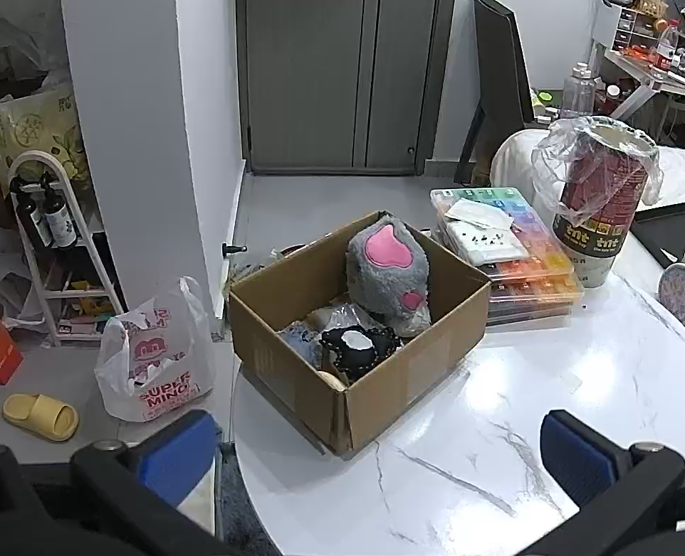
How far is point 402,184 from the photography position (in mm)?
2164

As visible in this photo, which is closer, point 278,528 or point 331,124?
point 278,528

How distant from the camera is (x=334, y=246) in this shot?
1.794ft

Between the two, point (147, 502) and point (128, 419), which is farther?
point (128, 419)

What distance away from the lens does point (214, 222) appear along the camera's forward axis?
1466mm

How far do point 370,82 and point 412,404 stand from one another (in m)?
1.71

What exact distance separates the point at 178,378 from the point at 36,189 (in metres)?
0.56

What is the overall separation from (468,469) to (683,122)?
7.381 feet

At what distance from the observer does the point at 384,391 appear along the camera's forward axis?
428 mm

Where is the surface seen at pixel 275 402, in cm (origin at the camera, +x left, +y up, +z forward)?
(6.5, -11.9, 49.6)

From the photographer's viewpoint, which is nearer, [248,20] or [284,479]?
[284,479]

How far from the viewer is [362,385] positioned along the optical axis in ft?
1.31

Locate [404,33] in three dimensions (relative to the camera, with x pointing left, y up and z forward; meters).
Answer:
(-0.222, 0.922, 1.831)

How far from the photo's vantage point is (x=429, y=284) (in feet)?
1.83

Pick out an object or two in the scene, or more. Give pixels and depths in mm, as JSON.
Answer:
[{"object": "grey plush paw", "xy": [387, 270], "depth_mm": 498}]

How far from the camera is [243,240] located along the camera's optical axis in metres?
1.84

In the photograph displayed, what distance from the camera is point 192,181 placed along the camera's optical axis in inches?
45.49

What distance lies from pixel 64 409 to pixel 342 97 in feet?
4.92
